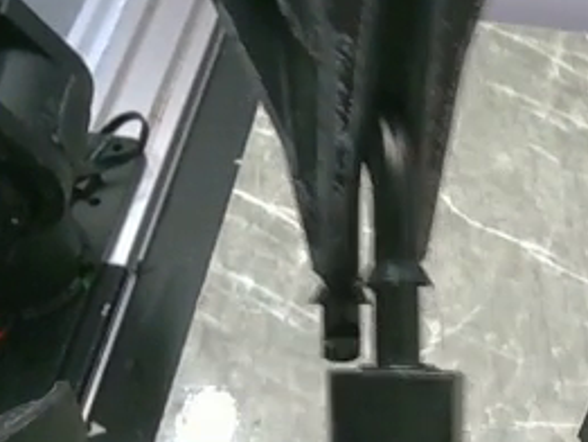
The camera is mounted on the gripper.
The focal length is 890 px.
### Tell me which of pixel (465, 12) and pixel (314, 316) sits nearer to the lens.
pixel (465, 12)

### I'm trying to tell which is farther from the camera, pixel (152, 102) or pixel (73, 337).
pixel (152, 102)

### If you stretched a string from pixel (152, 102) straight to pixel (194, 352), how long would it be?
0.180 m

